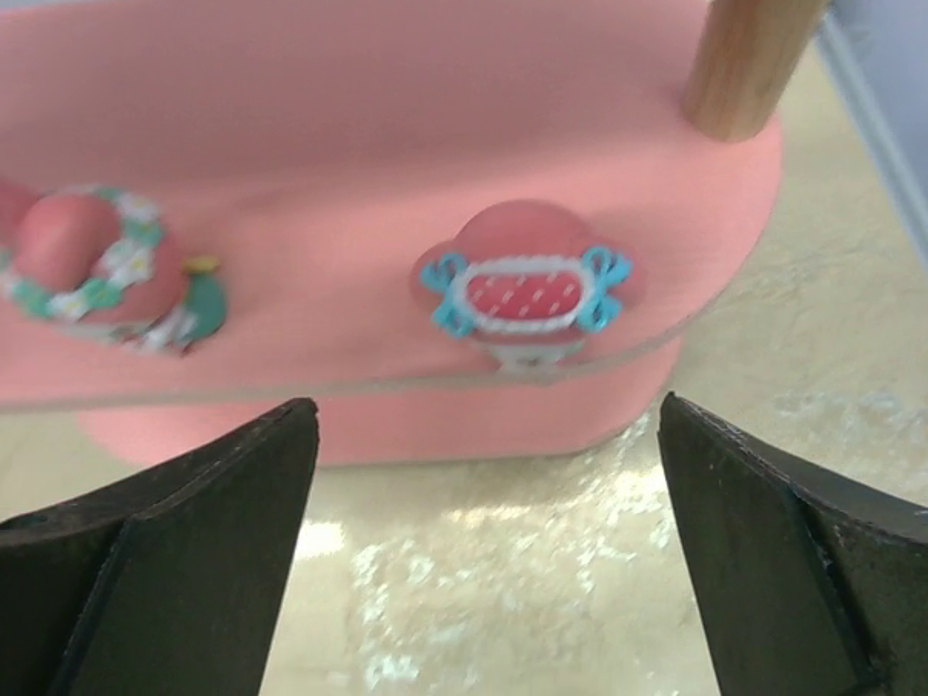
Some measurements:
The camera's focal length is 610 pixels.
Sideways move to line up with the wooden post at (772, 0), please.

right: 7.3 centimeters

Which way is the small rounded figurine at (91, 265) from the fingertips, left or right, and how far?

left: 9.9 centimeters

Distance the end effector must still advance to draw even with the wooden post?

8.3 centimeters

